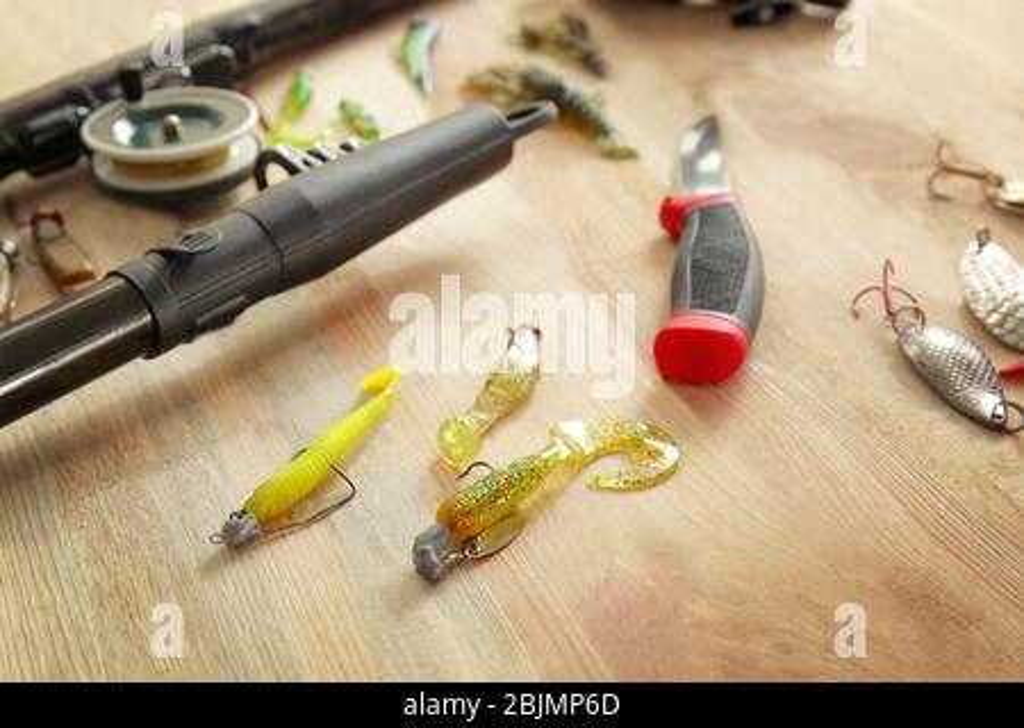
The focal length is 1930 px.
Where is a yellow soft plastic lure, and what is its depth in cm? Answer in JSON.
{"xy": [526, 476], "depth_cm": 62.0}
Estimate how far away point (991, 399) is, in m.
0.648
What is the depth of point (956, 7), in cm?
88.0
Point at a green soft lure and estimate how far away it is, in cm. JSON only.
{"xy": [419, 53], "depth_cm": 84.2}
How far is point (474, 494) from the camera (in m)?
0.610
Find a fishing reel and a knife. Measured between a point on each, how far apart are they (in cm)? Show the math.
Fishing reel: pixel (171, 142), depth ≈ 74.2 cm
Knife: pixel (708, 269), depth ≈ 68.0 cm
Gap in the image plane ≈ 20.6 cm
Depth gap = 74.2 - 68.0 = 6.2 cm
Straight-line distance = √(gap in the image plane² + depth gap²) = √(20.6² + 6.2²) = 21.5 cm
